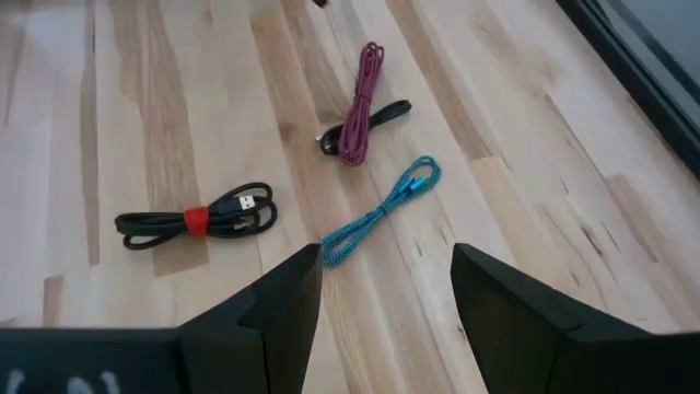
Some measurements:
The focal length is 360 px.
The spot at [142, 106] is it farther from camera than the spot at [36, 210]?
Yes.

camera to the spot at [167, 231] distance pls
Tell me briefly.
Along the camera's viewing axis, the spot at [167, 231] is 0.295m out.

Along the viewing direction, how far away is the spot at [184, 181]? Tell me briefly.
The camera sees the spot at [184, 181] at a depth of 0.341m.

How far from the spot at [167, 231] is the spot at [415, 192]? Tell me briefly.
Between the spot at [415, 192] and the spot at [167, 231], the distance is 0.222m.

The spot at [536, 182] is how far from the camera? Tell me briefly.
The depth of the spot at [536, 182] is 0.360m.

